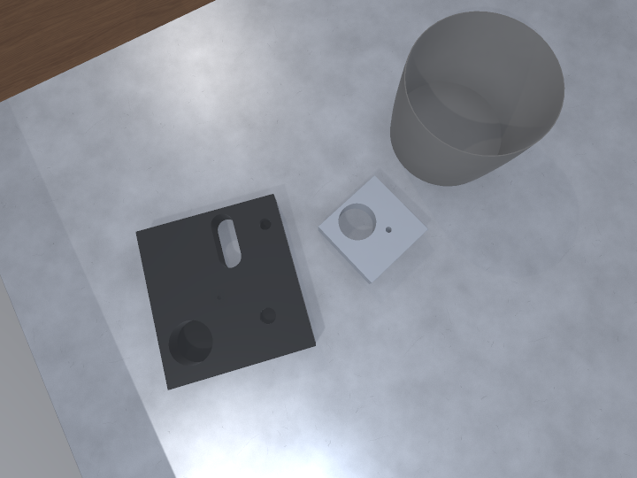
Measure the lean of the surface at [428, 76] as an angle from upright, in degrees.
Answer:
Approx. 7°
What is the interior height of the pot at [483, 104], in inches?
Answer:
Approx. 4 inches
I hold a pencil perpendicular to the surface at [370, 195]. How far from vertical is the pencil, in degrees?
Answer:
Approx. 0°
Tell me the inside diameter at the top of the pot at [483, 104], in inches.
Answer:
Approx. 6 inches
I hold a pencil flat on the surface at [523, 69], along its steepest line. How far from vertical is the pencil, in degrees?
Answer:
Approx. 3°
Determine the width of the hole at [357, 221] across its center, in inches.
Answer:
Approx. 2 inches
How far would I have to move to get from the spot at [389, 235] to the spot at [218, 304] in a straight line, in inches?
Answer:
Approx. 9 inches
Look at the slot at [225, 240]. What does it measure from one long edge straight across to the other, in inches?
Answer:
Approx. 1 inch
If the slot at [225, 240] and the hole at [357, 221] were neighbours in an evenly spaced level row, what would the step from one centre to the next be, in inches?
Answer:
Approx. 6 inches
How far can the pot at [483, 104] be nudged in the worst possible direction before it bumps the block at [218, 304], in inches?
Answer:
Approx. 7 inches
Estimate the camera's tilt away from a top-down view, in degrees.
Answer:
Approx. 10°
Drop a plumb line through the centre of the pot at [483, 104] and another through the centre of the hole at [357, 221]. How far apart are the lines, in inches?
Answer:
Approx. 7 inches
